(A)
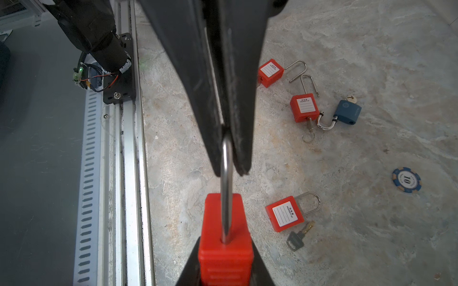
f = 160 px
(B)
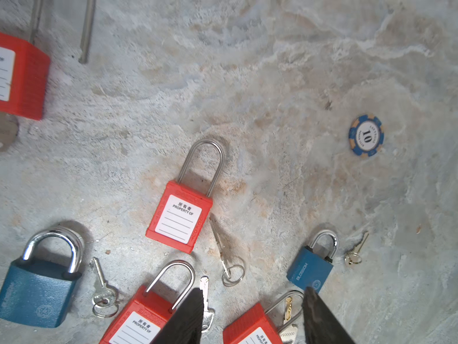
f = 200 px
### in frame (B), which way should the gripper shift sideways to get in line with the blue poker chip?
right

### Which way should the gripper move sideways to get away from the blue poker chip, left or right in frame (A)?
left

